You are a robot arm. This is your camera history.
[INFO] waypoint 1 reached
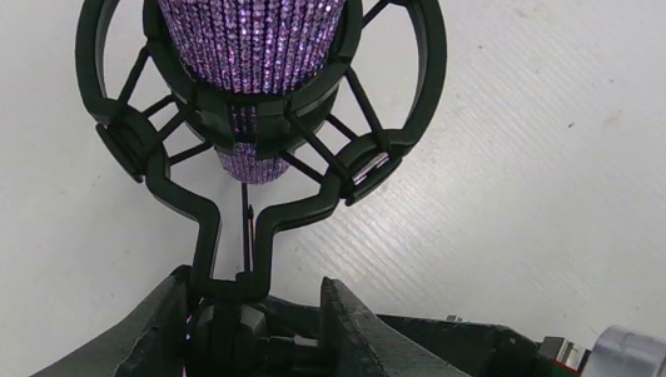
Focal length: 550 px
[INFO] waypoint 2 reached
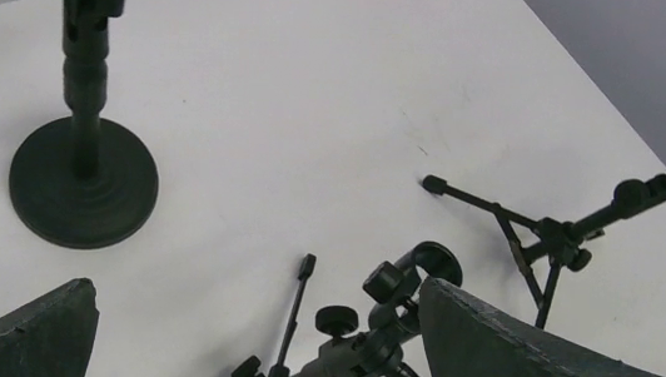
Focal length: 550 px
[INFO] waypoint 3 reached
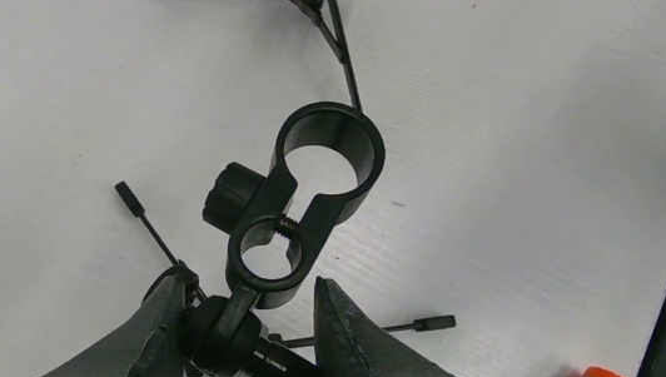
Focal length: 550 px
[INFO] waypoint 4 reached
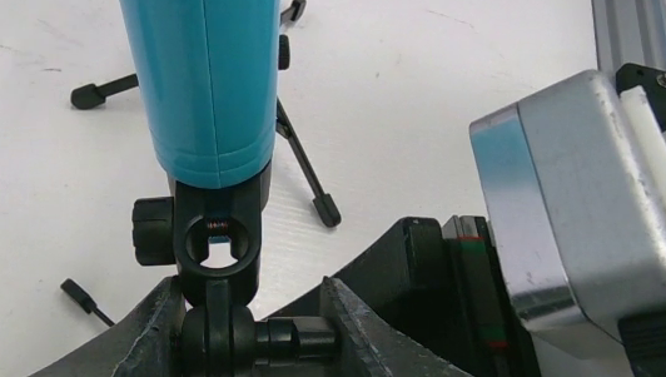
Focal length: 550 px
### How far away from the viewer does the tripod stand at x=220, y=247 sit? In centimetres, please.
Around 14.3 cm

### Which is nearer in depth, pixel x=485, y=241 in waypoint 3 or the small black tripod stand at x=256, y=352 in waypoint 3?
The small black tripod stand at x=256, y=352 in waypoint 3

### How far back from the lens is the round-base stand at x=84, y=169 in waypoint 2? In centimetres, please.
Around 37.5 cm

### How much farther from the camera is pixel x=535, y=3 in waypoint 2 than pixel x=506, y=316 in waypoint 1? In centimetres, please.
44.7 cm

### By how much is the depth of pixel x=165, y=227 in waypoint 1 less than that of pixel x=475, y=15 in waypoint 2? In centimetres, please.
37.2 cm

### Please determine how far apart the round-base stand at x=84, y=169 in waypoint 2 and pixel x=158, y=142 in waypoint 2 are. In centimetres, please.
Around 8.0 cm

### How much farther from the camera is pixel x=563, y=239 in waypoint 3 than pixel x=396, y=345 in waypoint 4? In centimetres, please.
25.6 cm

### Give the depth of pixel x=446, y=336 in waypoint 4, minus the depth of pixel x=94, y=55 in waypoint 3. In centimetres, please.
-20.4 cm

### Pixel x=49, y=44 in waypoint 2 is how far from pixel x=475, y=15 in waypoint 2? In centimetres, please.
Around 47.8 cm

